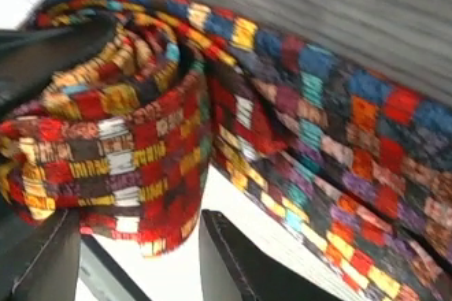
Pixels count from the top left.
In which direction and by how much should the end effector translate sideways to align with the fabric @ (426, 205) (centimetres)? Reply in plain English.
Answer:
6.3 cm to the right to line up with the fabric.
